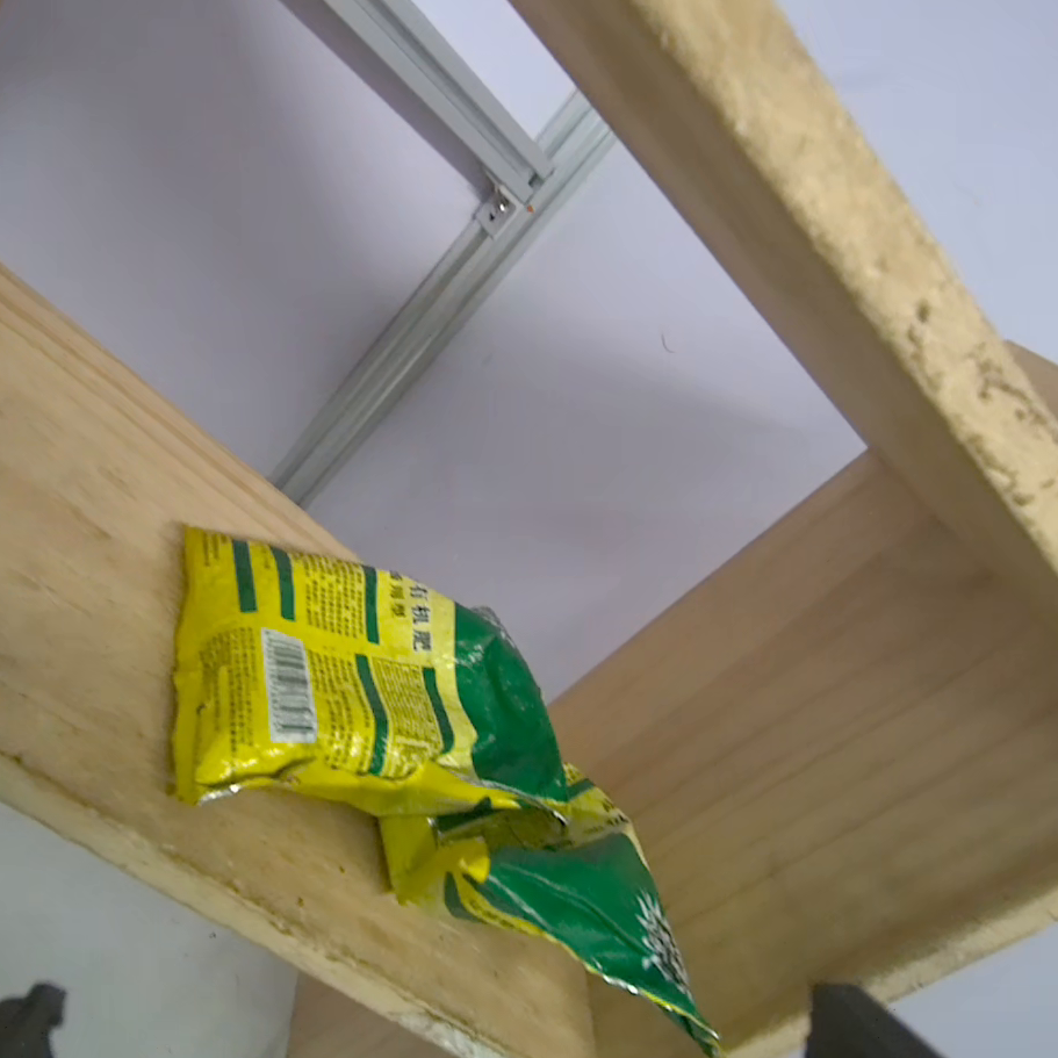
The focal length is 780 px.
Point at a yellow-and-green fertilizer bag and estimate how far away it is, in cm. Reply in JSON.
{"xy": [361, 693], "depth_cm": 25.9}
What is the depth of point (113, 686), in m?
0.23
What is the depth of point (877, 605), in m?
0.30
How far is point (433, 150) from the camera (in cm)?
51.2
